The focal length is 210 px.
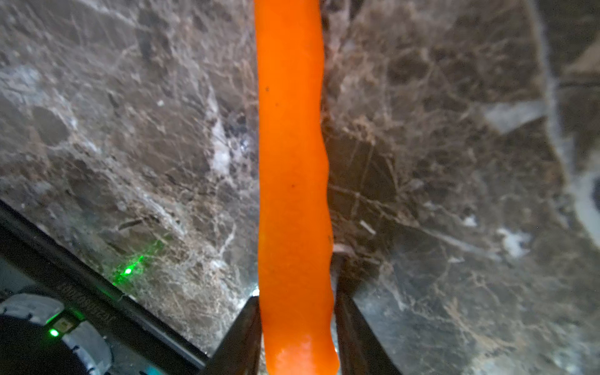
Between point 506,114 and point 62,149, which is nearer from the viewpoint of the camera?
point 506,114

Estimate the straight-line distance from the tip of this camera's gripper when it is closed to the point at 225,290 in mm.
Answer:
39

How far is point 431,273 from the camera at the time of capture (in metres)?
0.08

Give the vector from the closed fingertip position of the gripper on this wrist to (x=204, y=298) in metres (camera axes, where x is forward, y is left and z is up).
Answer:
(0.016, 0.051, -0.005)

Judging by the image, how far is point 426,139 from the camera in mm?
66

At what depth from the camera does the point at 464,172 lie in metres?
0.07

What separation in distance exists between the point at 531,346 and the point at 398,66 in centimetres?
11.9

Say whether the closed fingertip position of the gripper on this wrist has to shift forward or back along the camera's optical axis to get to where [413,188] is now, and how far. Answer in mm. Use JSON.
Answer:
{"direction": "back", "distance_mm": 23}

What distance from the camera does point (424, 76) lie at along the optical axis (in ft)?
0.20

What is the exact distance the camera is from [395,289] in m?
0.09

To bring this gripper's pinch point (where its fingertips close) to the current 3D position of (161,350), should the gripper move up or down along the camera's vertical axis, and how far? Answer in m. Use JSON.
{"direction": "down", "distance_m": 0.042}

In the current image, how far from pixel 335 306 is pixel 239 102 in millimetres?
87

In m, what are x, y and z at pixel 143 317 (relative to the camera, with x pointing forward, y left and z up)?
(0.125, 0.093, -0.073)

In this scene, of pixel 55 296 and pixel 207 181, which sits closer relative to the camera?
pixel 207 181

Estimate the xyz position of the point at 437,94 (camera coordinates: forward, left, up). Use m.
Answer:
(0.062, -0.040, 0.025)

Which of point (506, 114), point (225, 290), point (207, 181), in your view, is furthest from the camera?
point (225, 290)

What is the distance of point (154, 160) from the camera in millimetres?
87

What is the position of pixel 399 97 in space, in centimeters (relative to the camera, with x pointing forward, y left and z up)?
(6.3, -3.0, 2.5)

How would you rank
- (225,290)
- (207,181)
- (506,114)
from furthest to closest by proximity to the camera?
(225,290)
(207,181)
(506,114)

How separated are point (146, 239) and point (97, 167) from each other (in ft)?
0.12

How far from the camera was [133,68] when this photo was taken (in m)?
0.07

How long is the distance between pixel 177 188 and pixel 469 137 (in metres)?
0.11

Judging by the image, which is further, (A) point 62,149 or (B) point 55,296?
(B) point 55,296

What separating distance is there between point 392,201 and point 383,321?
0.186 ft

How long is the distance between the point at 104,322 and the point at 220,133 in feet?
0.43

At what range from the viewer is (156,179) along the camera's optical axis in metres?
0.09

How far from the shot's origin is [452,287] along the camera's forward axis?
3.29 inches
